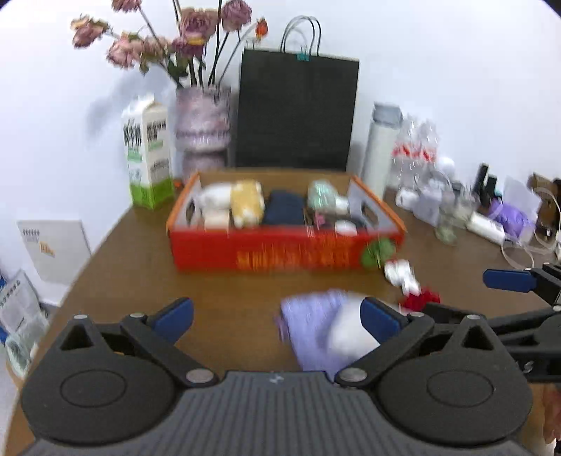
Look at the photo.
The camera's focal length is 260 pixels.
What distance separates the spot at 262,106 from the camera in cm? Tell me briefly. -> The spot at 262,106 is at a depth of 50.7 cm.
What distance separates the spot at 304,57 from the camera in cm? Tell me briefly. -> The spot at 304,57 is at a depth of 46.1 cm.
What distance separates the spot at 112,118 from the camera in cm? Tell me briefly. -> The spot at 112,118 is at a depth of 57.5 cm.
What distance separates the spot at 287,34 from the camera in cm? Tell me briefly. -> The spot at 287,34 is at a depth of 50.0 cm.
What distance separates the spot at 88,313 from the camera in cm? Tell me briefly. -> The spot at 88,313 is at a depth of 25.9 cm.
